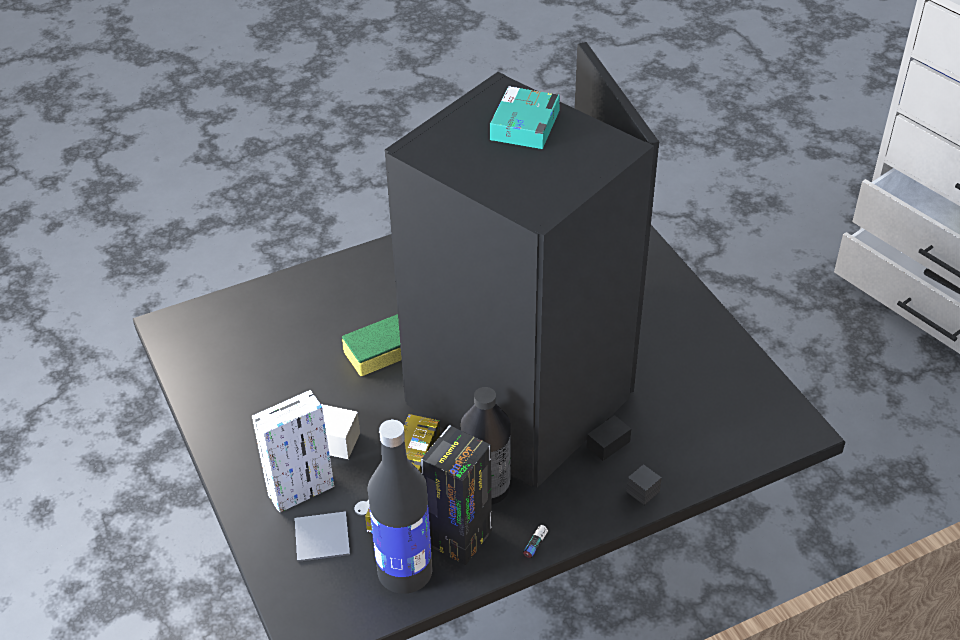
how far away is the bottle near <399, 516> from the camera in this shot
I need it in meters. Answer in a sentence.
=> The z-distance from the camera to the bottle near <399, 516> is 1.68m.
The surface at <375, 351> and the box near <458, 493>: which one is nearer to the camera? Answer in a sentence.
=> Between the surface at <375, 351> and the box near <458, 493>, the one closer to the camera is the box near <458, 493>.
What is the direct line distance between the battery near <535, 541> and the tile near <321, 536> in meters? Tell me briefly.
=> Straight-line distance, the battery near <535, 541> to the tile near <321, 536>: 0.30m.
Estimate the distance from the camera to the tile near <321, 536>. I need it in meters. Answer in a sentence.
=> The tile near <321, 536> has a depth from the camera of 1.87m.
Between the surface at <411, 401> and the surface at <232, 595>, which is nearer the lens? Answer in a sentence.
=> Of the surface at <411, 401> and the surface at <232, 595>, the one nearer the lens is the surface at <411, 401>.
The battery near <535, 541> is how far from the camera in meters? Answer in a sentence.
=> The range from the camera to the battery near <535, 541> is 1.85m.
Length of the straight line joining the box near <458, 493> and the bottle near <399, 516> in meters? Answer in a sentence.
=> The Euclidean distance from the box near <458, 493> to the bottle near <399, 516> measures 0.09m.
Which of the surface at <379, 535> and the surface at <458, 628> is the camera farther from? Answer in a sentence.
=> In this photo, of the surface at <379, 535> and the surface at <458, 628>, the more distant one is the surface at <458, 628>.
